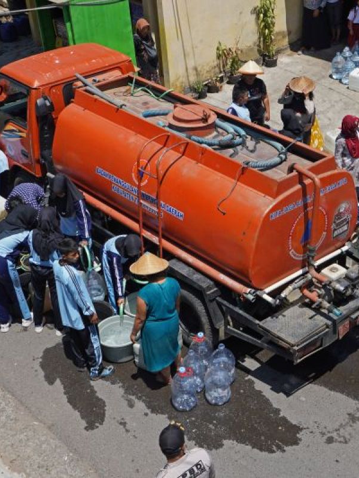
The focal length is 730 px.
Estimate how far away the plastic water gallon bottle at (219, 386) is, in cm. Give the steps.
Endpoints: (218, 367), (218, 405)
Physical size ~ 39.1 cm
Size in pixels = 405 - 367 = 38 px
Distance from the camera = focal length * physical size / size in pixels = 730 * 39.1 / 38 = 751.1 cm
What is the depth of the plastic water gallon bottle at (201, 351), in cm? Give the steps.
Endpoints: (199, 332), (205, 365)
Physical size ~ 35.4 cm
Size in pixels = sqrt((205 - 199)**2 + (365 - 332)**2) = 34 px
Distance from the camera = focal length * physical size / size in pixels = 730 * 35.4 / 34 = 760.1 cm
